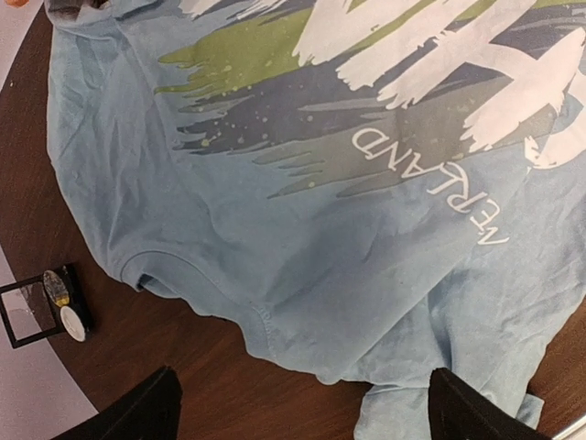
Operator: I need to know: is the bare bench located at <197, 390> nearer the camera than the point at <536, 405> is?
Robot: No
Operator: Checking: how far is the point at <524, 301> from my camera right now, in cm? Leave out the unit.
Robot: 13.6
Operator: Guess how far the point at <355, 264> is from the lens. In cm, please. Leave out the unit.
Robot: 14.4
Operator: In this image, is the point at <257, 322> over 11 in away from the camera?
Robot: No
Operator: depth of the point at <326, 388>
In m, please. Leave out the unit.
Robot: 0.196
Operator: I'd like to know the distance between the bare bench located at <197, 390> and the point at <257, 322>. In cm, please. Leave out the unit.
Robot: 12.4
